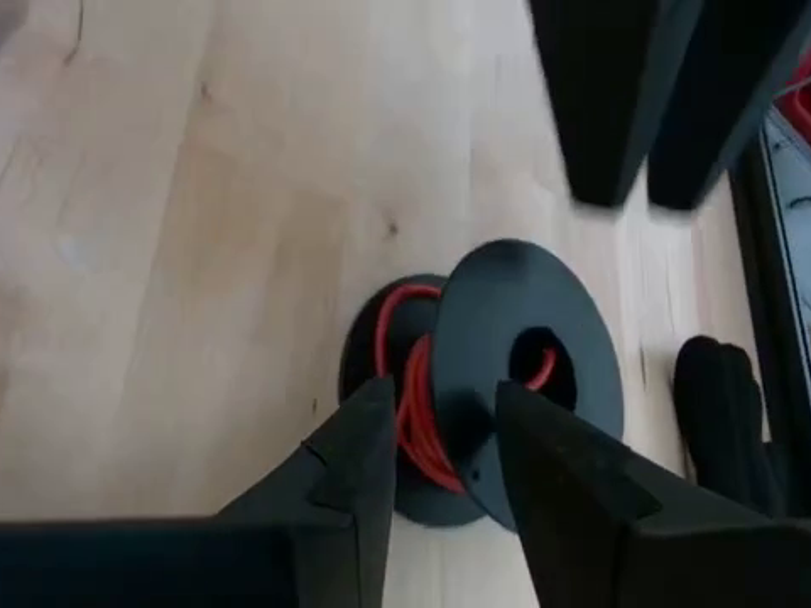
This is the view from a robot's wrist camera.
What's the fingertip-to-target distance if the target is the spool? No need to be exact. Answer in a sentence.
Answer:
The gap is 28 millimeters.
